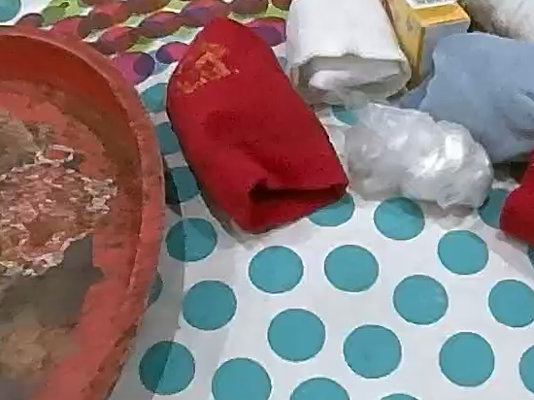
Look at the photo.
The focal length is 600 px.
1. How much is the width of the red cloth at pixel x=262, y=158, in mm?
58
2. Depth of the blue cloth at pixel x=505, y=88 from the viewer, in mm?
247
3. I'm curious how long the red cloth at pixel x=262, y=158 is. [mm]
97
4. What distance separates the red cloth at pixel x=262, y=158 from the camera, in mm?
260
